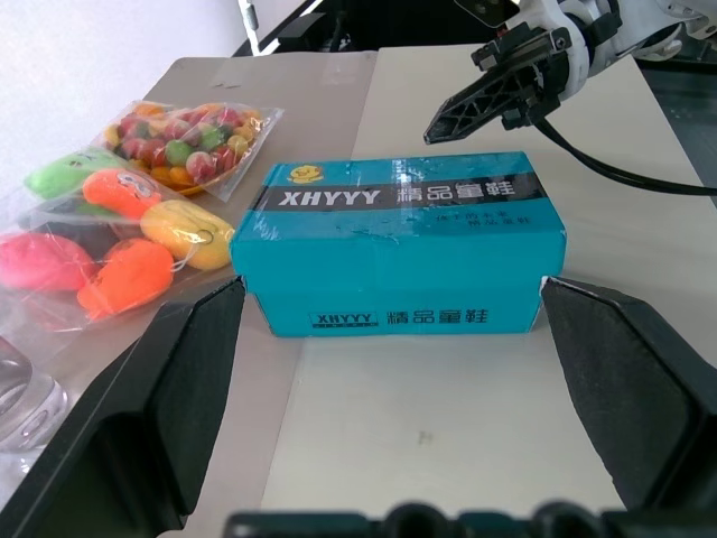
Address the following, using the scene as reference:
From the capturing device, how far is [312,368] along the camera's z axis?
344 mm

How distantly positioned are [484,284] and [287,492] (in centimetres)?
19.1

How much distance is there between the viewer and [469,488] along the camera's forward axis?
0.275 metres

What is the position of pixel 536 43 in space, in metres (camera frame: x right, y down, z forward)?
(0.112, -0.144, 0.275)

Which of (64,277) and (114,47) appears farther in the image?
(114,47)

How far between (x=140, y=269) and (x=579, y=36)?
0.378m

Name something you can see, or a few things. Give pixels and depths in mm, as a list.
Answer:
- box (398, 241): 272 mm

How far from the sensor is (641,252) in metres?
0.369

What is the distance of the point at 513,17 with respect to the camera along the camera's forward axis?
0.297m

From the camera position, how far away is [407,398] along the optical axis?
1.041 ft

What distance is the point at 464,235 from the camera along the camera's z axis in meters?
0.267

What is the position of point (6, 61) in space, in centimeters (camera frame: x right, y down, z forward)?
(-44.6, -26.4, 54.9)

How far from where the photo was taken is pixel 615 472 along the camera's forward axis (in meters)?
0.075

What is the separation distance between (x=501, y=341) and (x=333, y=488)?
0.159 meters

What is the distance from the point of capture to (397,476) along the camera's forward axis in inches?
11.28

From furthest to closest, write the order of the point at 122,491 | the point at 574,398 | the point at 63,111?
1. the point at 63,111
2. the point at 574,398
3. the point at 122,491

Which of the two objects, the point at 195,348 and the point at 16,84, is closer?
the point at 195,348

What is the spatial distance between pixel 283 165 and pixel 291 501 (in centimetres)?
24.8
